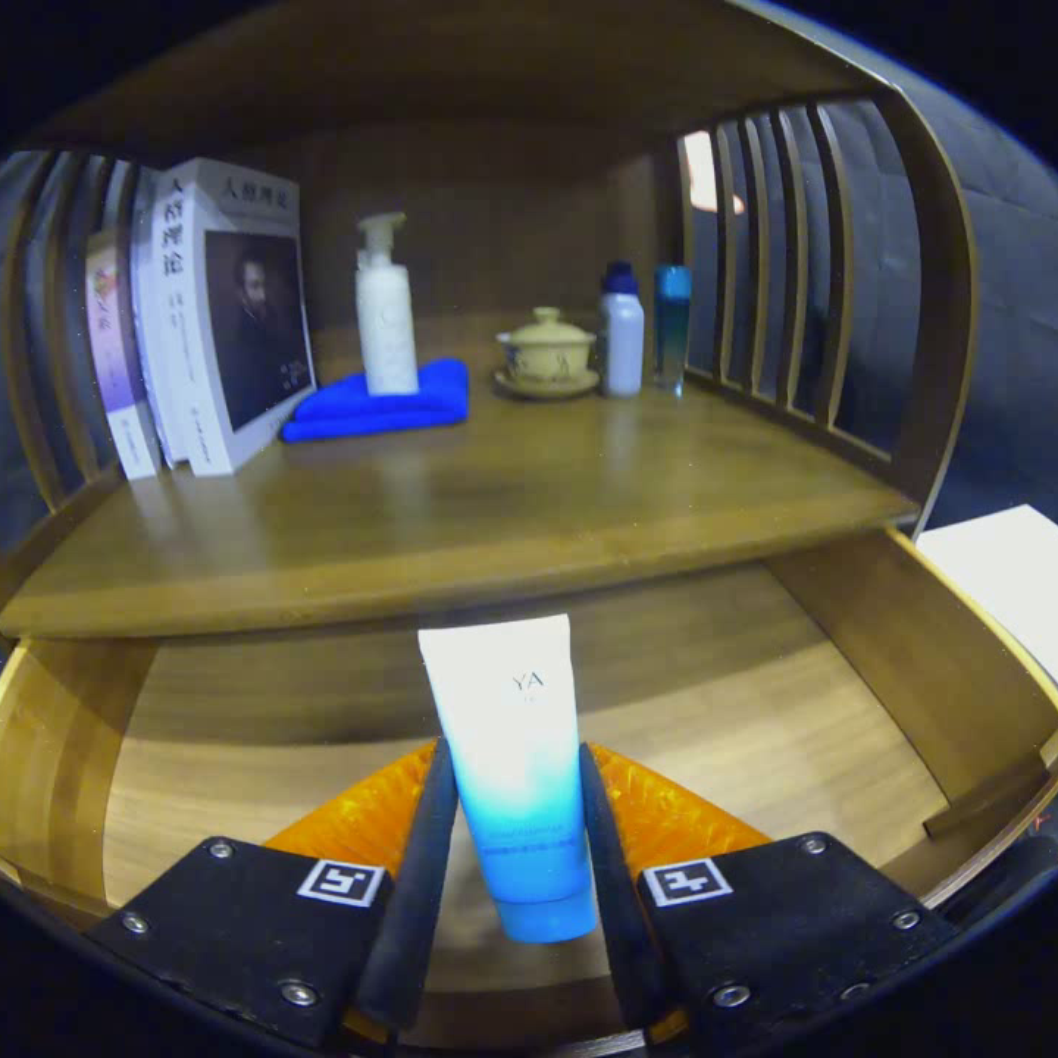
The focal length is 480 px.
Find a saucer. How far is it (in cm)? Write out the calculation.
Position in the image: (542, 391)
Opposite edges: (498, 384), (597, 384)
Apparent size = 597 - 498 = 99 px
Actual size ≈ 7.8 cm
Depth = focal length · actual size / apparent size = 480 · 7.8 / 99 = 37.8 cm
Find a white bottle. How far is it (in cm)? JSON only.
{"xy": [387, 332], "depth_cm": 32.4}
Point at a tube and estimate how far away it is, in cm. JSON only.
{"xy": [497, 666], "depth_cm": 12.2}
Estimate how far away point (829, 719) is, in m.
0.220
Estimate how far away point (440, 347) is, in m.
0.432
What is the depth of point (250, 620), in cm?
16.1
